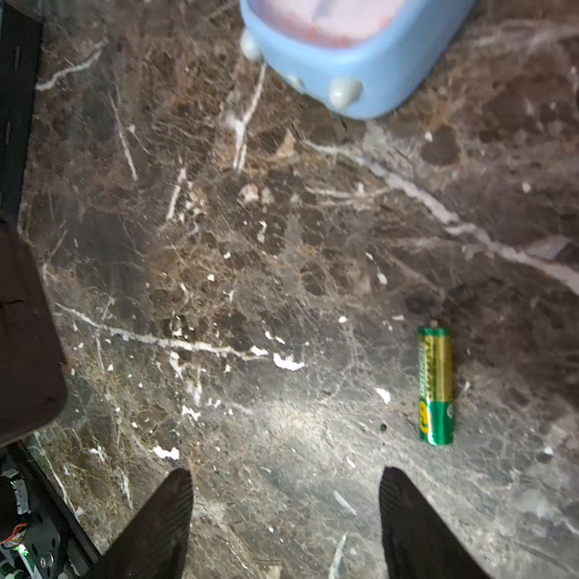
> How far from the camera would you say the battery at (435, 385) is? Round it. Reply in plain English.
The camera is separated from the battery at (435, 385) by 14 centimetres.
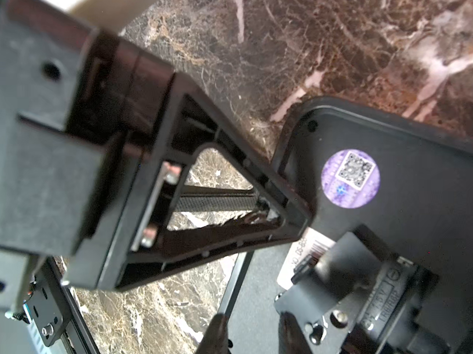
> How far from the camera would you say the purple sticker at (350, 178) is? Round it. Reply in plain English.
The camera is separated from the purple sticker at (350, 178) by 10 centimetres.
